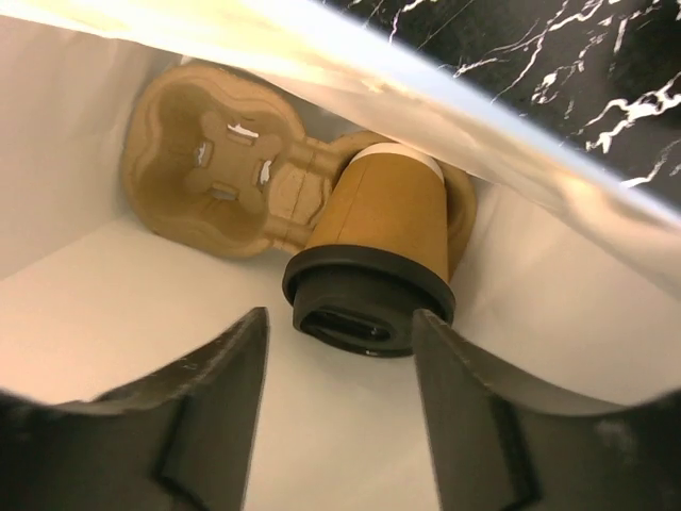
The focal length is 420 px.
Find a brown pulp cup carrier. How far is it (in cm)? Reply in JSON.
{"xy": [226, 176], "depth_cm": 29.3}
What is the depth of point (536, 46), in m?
0.255
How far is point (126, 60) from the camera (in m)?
0.212
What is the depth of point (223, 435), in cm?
9.4
